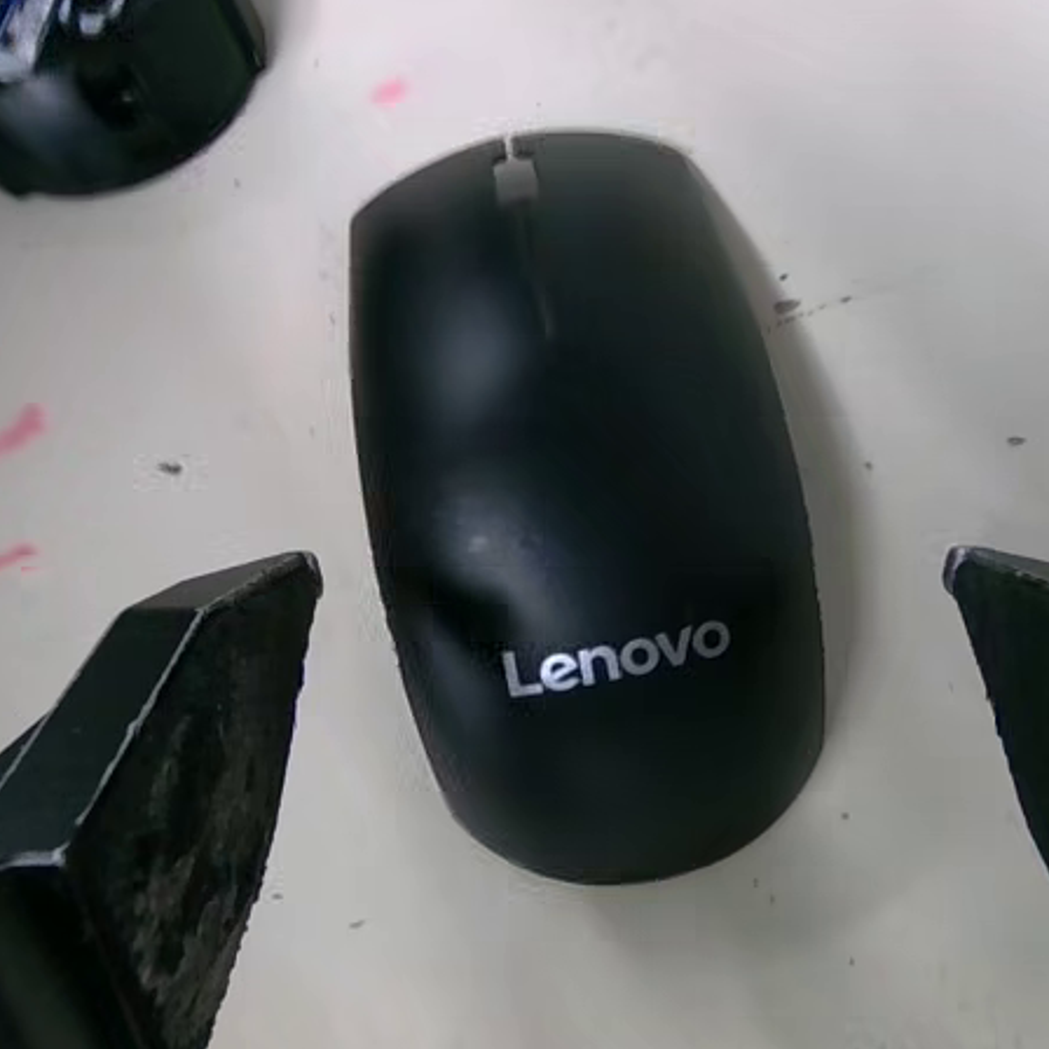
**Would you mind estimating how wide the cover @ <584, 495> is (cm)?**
5.9 cm

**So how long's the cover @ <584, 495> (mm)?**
116 mm

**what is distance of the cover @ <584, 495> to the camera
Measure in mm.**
117 mm

